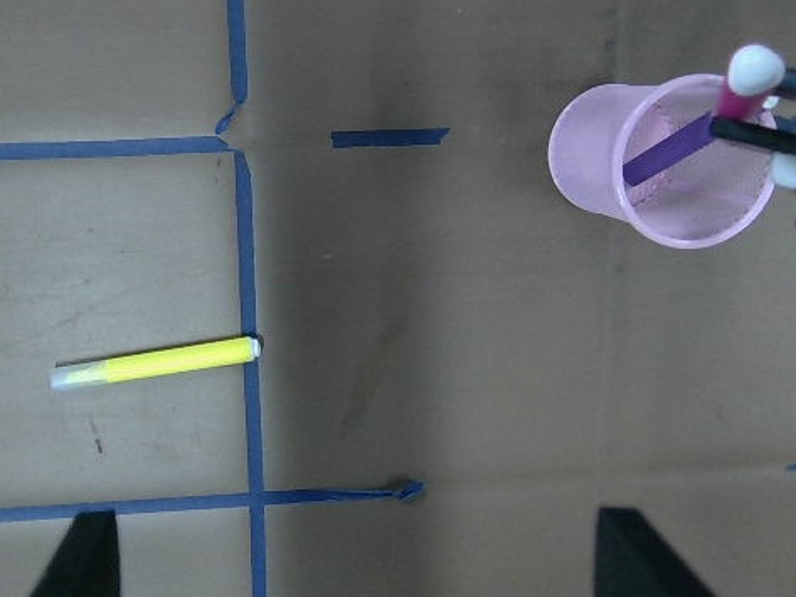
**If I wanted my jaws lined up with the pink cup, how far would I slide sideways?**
8.8 inches to the right

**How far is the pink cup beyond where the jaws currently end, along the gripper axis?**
About 11.5 inches

